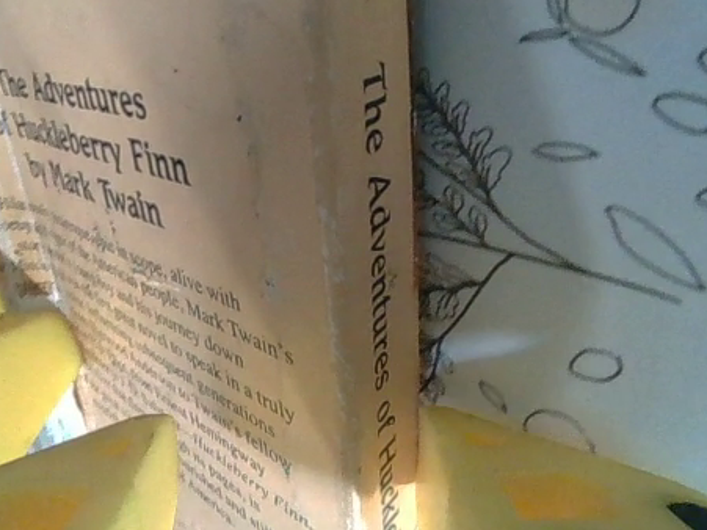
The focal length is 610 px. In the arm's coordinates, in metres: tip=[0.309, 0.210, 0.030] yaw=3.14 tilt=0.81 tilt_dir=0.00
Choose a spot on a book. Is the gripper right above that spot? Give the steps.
Book: at (146, 65)
Where the gripper would land: (289, 439)
Error right in the picture ≈ -0.021 m
Error up in the picture ≈ 0.055 m
Picture right, in the arm's axes = (cos(yaw), sin(yaw)) = (cos(3.14), sin(3.14)) = (-1.000, 0.002)
Picture up, in the arm's axes = (-sin(yaw), cos(yaw)) = (-0.002, -1.000)
Move = error right × picture right + error up × picture up = -0.021 × (-1.000, 0.002) + 0.055 × (-0.002, -1.000) = (0.021, -0.055) m
Target = tip + move = (0.309, 0.210) + (0.021, -0.055) = (0.330, 0.155) m
Distance to move = √(0.021² + (-0.055)²) = 0.059 m
Lined up (within 0.02 m)? 0.059 ≥ 0.02, so no
